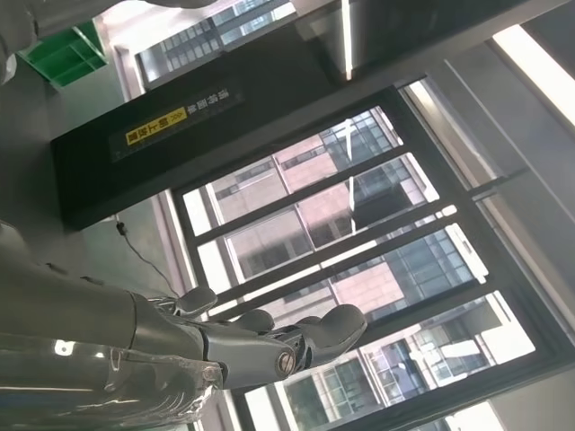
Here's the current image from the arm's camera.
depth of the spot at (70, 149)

0.455 m

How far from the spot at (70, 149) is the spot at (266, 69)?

0.257 m

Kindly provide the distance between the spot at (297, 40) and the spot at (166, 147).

0.197 m

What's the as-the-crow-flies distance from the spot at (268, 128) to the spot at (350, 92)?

0.100 m

